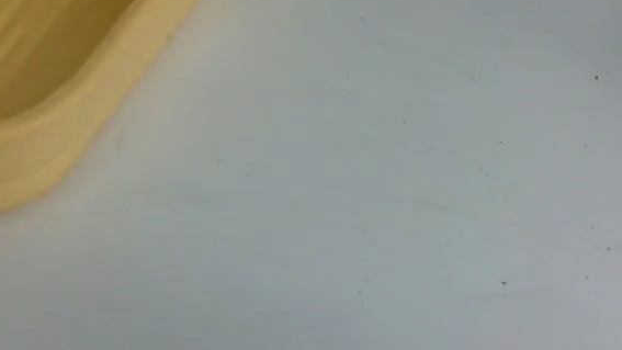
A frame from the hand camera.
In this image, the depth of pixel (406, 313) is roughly 26 cm.
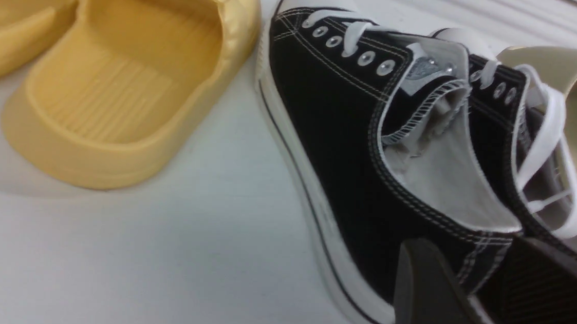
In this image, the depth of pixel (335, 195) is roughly 25 cm.
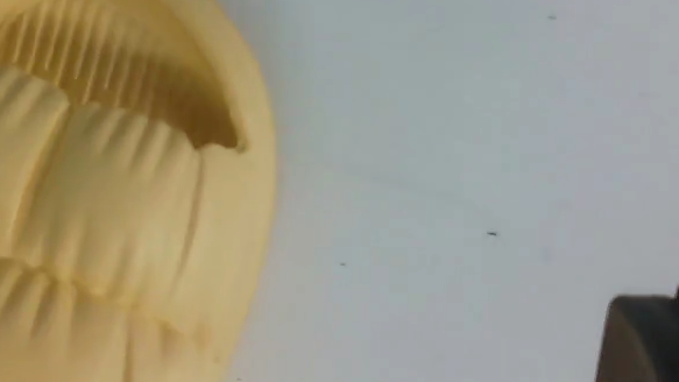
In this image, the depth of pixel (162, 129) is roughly 27 cm.
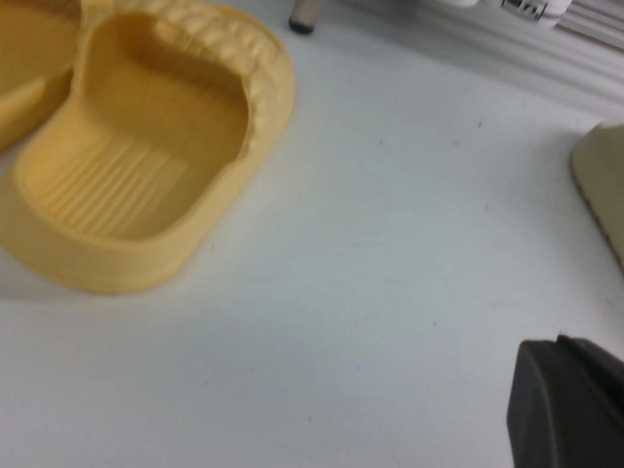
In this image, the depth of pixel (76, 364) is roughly 21 cm.
